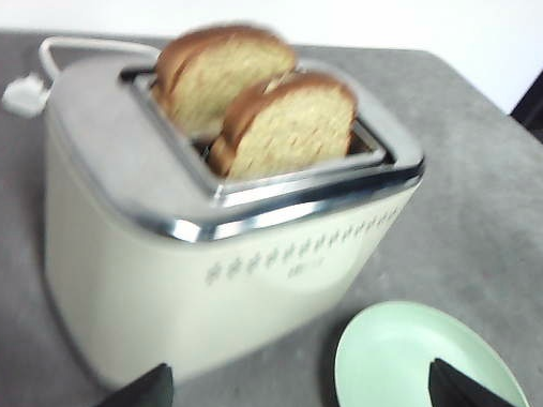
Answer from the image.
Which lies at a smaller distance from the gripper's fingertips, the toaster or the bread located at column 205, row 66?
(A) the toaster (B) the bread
A
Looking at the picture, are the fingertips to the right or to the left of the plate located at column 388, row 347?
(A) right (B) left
B
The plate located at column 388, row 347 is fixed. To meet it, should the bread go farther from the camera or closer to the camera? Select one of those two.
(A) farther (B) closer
A
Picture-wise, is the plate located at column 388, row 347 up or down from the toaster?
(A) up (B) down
B
